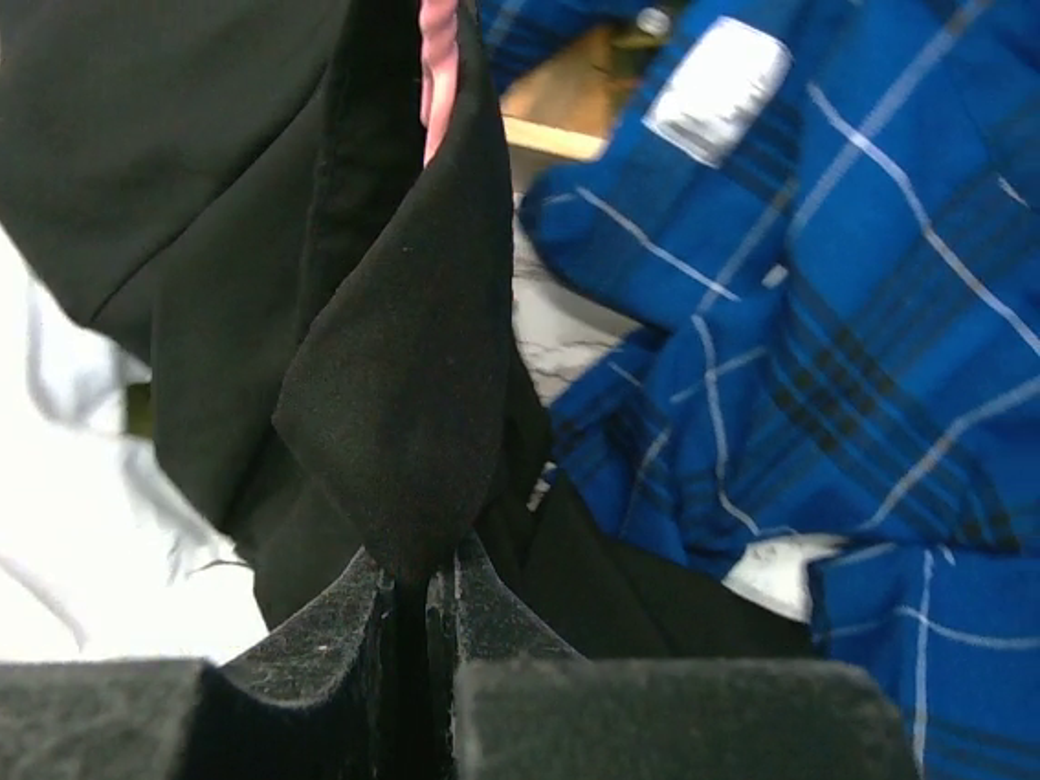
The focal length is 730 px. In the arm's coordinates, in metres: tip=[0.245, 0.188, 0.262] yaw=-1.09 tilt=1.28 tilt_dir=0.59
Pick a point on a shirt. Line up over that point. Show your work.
Shirt: at (400, 367)
Where the gripper would land: (423, 532)
Error right in the picture ≈ 0.012 m, ignoring height (the point only appears left of the landing spot because of the viewpoint)
Error up in the picture ≈ 0.016 m
Picture right, in the arm's axes = (cos(yaw), sin(yaw)) = (cos(-1.09), sin(-1.09)) = (0.462, -0.887)
Picture up, in the arm's axes = (-sin(yaw), cos(yaw)) = (0.887, 0.462)
Move = error right × picture right + error up × picture up = 0.012 × (0.462, -0.887) + 0.016 × (0.887, 0.462) = (0.020, -0.003) m
Target = tip + move = (0.245, 0.188) + (0.020, -0.003) = (0.265, 0.185) m
Length of the move = √(0.020² + (-0.003)²) = 0.02022 m
Lined up before moving (within 0.02 m)? 0.02022 ≥ 0.02, so no
